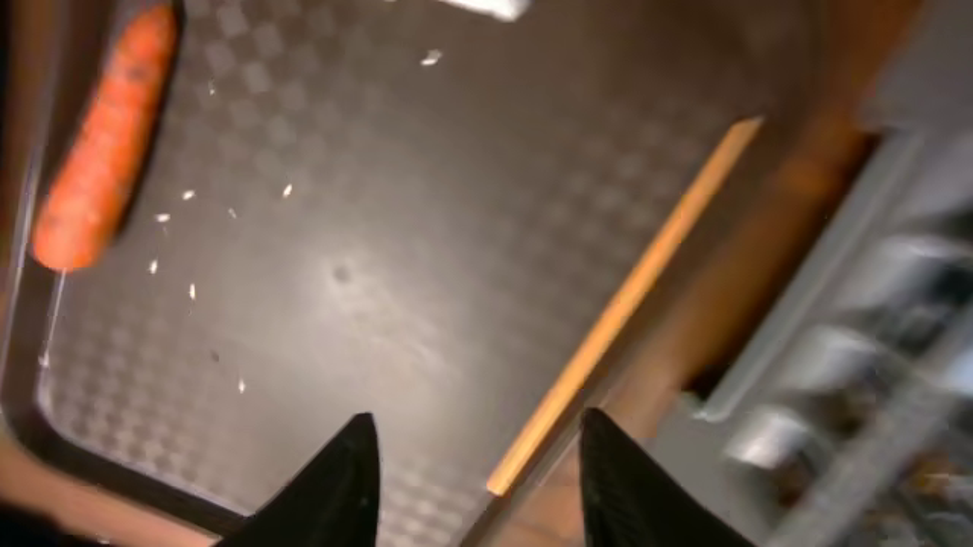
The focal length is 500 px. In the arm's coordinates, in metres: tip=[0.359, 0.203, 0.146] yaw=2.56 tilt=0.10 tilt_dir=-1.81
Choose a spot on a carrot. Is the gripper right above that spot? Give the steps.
Carrot: at (88, 195)
Spot straight below the gripper: (494, 239)
Gap right in the picture ≈ -0.183 m
Gap up in the picture ≈ 0.024 m
Picture right, in the arm's axes = (cos(yaw), sin(yaw)) = (cos(2.56), sin(2.56)) = (-0.836, 0.549)
Picture up, in the arm's axes = (-sin(yaw), cos(yaw)) = (-0.549, -0.836)
Move = gap right × picture right + gap up × picture up = -0.183 × (-0.836, 0.549) + 0.024 × (-0.549, -0.836) = (0.140, -0.121) m
Target = tip + move = (0.359, 0.203) + (0.140, -0.121) = (0.499, 0.082) m
Distance to move = √(0.140² + (-0.121)²) = 0.185 m
Lined up (within 0.02 m)? 0.185 ≥ 0.02, so no
